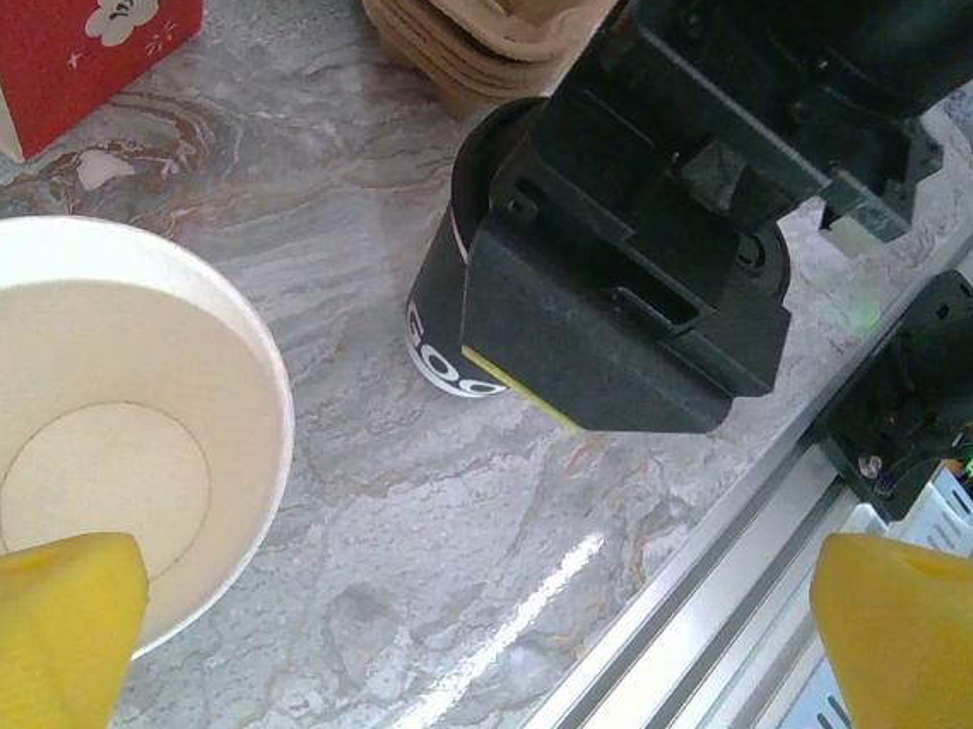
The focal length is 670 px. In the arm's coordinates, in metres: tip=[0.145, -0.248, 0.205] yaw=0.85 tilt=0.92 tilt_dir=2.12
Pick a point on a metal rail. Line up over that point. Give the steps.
Metal rail: at (734, 594)
Where the gripper would land: (298, 596)
Error right in the picture ≈ 0.211 m
Error up in the picture ≈ 0.003 m
Picture right, in the arm's axes = (cos(yaw), sin(yaw)) = (cos(0.85), sin(0.85)) = (0.660, 0.751)
Picture up, in the arm's axes = (-sin(yaw), cos(yaw)) = (-0.751, 0.660)
Move = error right × picture right + error up × picture up = 0.211 × (0.660, 0.751) + 0.003 × (-0.751, 0.660) = (0.137, 0.160) m
New position = tip + move = (0.145, -0.248) + (0.137, 0.160) = (0.282, -0.088) m
Length of the move = √(0.137² + 0.160²) = 0.211 m
Lined up before the move (within 0.02 m)? 0.211 ≥ 0.02, so no
